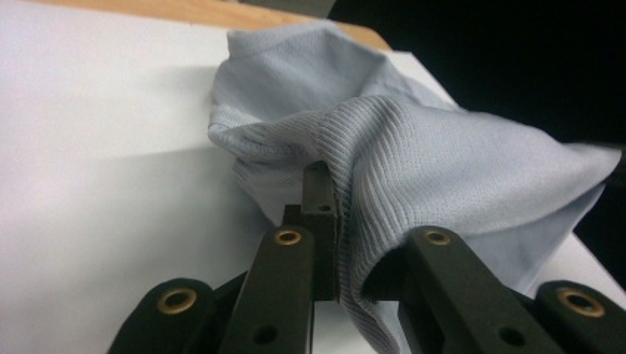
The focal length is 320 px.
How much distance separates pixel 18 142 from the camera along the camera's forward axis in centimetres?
18.3

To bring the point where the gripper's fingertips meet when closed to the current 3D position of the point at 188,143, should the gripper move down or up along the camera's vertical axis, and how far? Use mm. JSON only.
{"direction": "up", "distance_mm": 33}

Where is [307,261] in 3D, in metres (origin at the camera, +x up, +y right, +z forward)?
(-0.017, -0.001, 0.065)

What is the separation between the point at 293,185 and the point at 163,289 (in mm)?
89

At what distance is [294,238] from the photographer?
74 mm

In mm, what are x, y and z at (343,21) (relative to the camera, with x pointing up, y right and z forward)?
(718, 138, 1464)

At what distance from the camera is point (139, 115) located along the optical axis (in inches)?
9.12

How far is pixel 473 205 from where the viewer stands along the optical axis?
0.099m

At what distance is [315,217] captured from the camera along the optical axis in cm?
8.0

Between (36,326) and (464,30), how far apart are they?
111.3 centimetres

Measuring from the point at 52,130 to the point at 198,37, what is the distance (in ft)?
0.567

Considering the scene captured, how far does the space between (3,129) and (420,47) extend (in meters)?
1.169

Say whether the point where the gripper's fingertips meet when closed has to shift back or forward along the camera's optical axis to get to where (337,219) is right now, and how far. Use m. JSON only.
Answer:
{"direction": "back", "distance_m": 0.030}

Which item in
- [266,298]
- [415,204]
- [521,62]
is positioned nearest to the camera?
[266,298]

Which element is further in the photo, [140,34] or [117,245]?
[140,34]

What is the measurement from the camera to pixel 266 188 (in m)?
0.162

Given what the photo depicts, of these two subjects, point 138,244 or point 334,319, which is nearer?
point 138,244

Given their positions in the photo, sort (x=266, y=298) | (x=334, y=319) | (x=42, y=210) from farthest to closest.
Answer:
(x=334, y=319), (x=42, y=210), (x=266, y=298)

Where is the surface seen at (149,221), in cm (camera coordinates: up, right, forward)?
(-2.6, -9.7, 19.1)

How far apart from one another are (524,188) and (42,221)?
22.5 centimetres

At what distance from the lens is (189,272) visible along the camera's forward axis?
184 millimetres

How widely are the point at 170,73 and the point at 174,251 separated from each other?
16.2cm

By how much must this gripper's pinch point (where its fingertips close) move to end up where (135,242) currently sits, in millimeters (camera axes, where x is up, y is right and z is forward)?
(-29, -110, 66)

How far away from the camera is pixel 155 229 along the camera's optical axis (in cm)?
18.9

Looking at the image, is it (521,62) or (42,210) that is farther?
(521,62)

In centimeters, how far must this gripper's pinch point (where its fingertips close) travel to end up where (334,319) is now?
12.6

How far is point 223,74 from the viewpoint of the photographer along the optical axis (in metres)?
0.223
